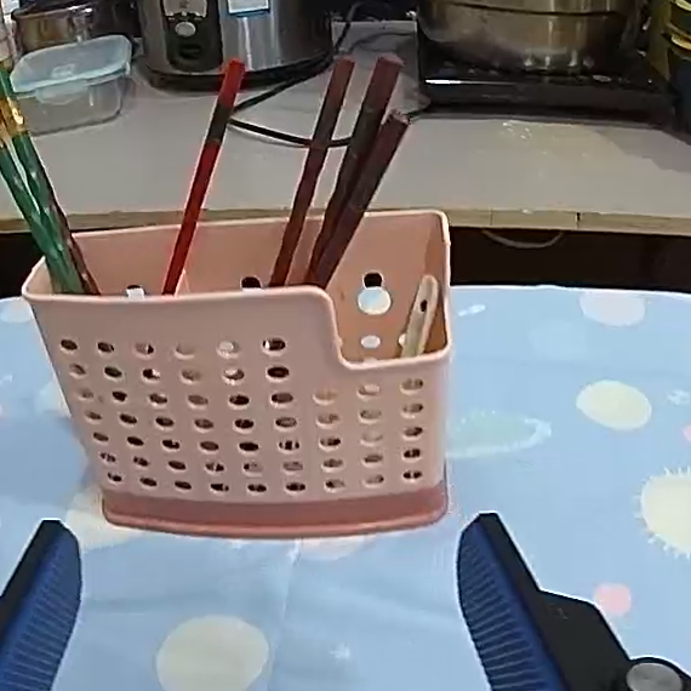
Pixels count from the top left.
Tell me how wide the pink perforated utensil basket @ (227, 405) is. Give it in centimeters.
around 17.9 cm
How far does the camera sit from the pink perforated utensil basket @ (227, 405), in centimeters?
around 33.2 cm
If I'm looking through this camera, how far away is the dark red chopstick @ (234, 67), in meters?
around 0.311 m
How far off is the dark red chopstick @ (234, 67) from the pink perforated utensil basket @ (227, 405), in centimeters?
around 14.9 cm
